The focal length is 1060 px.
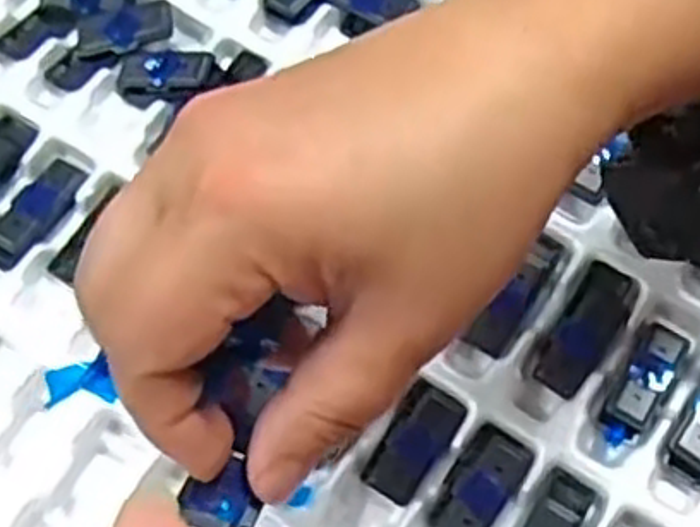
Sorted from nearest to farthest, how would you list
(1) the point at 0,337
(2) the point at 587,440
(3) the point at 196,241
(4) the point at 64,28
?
1. (3) the point at 196,241
2. (2) the point at 587,440
3. (1) the point at 0,337
4. (4) the point at 64,28

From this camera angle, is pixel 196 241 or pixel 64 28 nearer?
pixel 196 241

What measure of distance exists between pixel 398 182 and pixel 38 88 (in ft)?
0.875

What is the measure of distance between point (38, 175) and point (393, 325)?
0.241 meters

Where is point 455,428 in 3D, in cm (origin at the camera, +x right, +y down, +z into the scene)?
(3.6, 5.7, 36.3)

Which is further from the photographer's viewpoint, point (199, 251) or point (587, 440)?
point (587, 440)

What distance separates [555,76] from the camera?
8.41 inches

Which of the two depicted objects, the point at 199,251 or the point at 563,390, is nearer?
the point at 199,251

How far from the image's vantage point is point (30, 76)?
43.4 centimetres

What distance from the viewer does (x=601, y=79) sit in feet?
0.707

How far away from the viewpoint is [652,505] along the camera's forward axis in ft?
1.133

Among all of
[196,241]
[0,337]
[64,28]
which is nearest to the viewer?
[196,241]

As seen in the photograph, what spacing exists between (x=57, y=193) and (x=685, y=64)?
260mm

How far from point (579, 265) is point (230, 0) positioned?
179mm

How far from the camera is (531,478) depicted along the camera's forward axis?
13.97 inches

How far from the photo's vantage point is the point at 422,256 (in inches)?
8.16

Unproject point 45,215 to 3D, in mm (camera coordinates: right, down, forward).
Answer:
(-111, -17, 408)

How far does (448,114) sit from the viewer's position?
0.210 metres

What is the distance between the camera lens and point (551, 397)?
0.367 metres

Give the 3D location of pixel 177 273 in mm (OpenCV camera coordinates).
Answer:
(-32, 2, 205)

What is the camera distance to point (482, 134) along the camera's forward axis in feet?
0.689

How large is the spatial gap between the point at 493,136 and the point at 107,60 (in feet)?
0.862

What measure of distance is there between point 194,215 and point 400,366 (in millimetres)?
52
